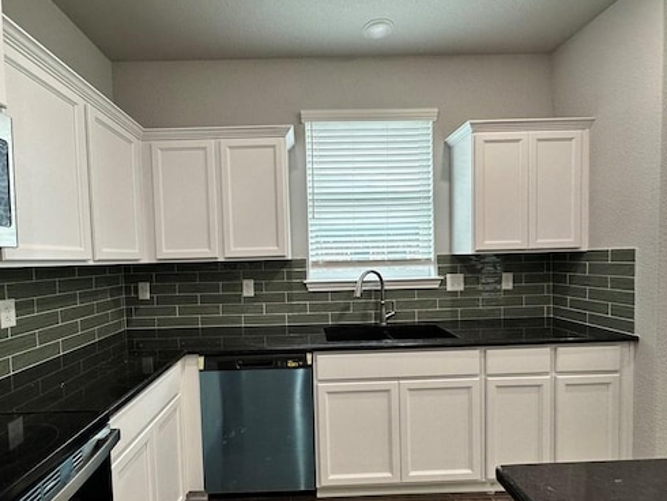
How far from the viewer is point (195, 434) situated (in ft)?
7.40

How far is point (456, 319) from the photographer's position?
3.02 metres

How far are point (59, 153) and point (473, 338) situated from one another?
2235mm

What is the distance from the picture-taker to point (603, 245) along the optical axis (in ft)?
8.56

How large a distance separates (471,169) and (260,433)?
6.55 feet

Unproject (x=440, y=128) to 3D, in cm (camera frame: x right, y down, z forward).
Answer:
(73, -84, 306)

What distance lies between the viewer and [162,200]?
2536 mm

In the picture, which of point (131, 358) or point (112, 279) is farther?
point (112, 279)

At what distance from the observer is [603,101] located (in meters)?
2.62

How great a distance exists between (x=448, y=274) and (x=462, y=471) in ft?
4.12

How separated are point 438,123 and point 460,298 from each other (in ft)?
4.03

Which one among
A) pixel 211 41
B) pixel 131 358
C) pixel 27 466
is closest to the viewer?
pixel 27 466

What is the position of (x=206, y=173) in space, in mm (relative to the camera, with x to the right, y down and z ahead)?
(-776, -463, 2564)

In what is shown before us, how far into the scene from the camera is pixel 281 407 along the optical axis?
229 cm

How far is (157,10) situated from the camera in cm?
230

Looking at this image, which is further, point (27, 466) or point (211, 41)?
point (211, 41)

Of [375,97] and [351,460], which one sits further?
[375,97]

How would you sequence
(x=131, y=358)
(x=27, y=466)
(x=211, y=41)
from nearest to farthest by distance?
(x=27, y=466) → (x=131, y=358) → (x=211, y=41)

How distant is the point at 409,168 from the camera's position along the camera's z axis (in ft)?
10.0

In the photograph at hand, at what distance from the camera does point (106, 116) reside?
2.07 metres

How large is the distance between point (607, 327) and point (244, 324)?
7.31 feet

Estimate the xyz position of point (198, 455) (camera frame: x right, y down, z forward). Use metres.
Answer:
(-0.75, 1.14, 2.26)

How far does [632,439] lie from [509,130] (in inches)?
73.7
